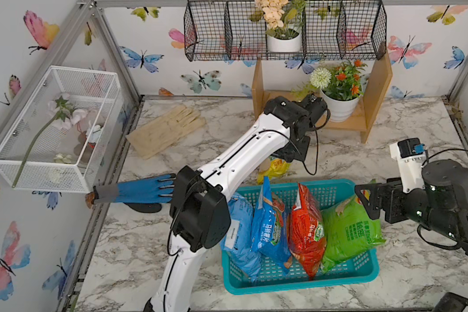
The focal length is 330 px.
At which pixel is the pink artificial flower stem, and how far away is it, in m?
(65, 114), 0.761 m
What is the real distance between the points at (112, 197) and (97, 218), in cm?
10.4
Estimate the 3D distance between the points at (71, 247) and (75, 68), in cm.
49.3
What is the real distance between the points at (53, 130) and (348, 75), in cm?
76.3
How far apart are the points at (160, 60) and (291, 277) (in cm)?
81.1
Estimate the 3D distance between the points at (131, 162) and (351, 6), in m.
0.829
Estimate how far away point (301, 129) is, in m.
0.652
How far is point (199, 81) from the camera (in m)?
1.212
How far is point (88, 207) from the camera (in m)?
0.990
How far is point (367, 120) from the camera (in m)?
1.058
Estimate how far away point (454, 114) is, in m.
1.215
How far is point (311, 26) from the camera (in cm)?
100.5
